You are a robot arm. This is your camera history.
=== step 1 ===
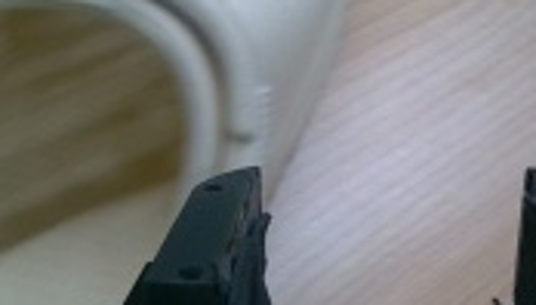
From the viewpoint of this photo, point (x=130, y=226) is 8 inches away.
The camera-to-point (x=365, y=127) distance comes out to 9 inches.
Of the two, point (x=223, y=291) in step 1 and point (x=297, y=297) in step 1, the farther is point (x=297, y=297) in step 1.
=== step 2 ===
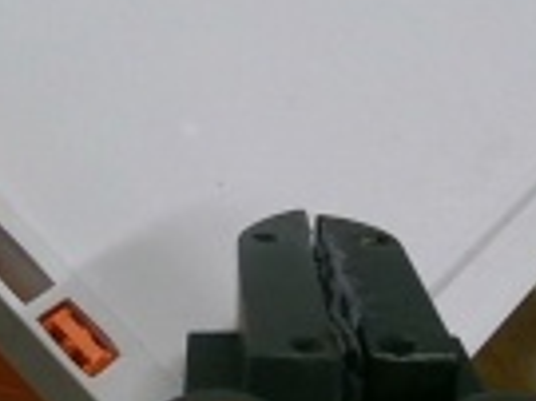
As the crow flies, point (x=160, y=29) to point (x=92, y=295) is 2 inches.
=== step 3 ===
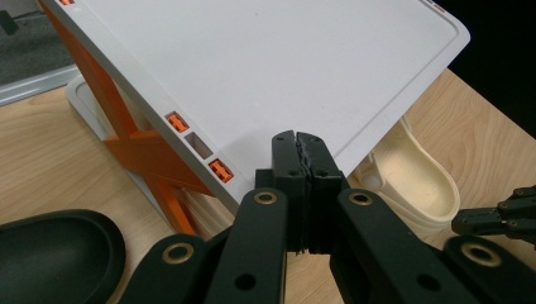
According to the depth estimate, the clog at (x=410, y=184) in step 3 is 11 inches from the camera.
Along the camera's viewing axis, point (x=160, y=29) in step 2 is 5 inches out.
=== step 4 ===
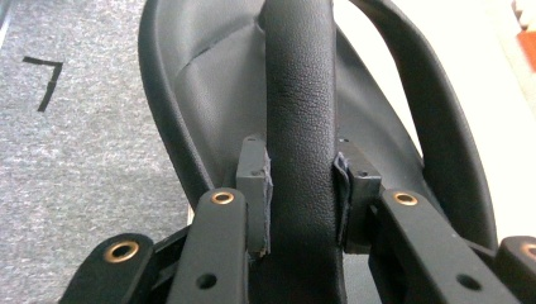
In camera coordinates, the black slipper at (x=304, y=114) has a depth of 3 inches.
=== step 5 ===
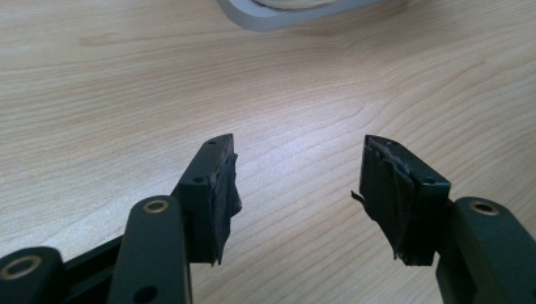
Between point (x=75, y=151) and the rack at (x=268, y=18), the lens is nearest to point (x=75, y=151).
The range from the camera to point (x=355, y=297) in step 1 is 8 inches.
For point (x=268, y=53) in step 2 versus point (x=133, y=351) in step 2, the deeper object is point (x=268, y=53) in step 2.
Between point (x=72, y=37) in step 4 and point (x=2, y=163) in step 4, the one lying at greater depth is point (x=72, y=37) in step 4.
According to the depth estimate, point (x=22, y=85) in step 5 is 6 inches from the camera.
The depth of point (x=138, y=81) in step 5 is 6 inches.
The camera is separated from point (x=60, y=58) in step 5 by 6 inches.
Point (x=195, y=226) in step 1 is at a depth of 3 inches.
